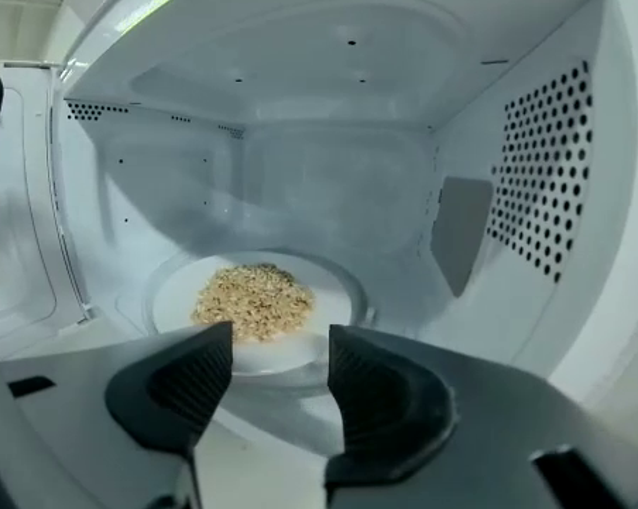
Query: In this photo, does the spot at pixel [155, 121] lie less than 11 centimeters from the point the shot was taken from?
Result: No.
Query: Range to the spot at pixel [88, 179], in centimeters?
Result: 11.3 centimeters.
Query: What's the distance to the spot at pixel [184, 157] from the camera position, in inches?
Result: 8.5 inches.
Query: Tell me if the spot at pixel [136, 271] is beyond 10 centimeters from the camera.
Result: Yes.
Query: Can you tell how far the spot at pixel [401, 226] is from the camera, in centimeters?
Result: 28.3 centimeters.
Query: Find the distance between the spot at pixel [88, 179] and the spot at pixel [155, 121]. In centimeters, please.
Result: 9.4 centimeters.
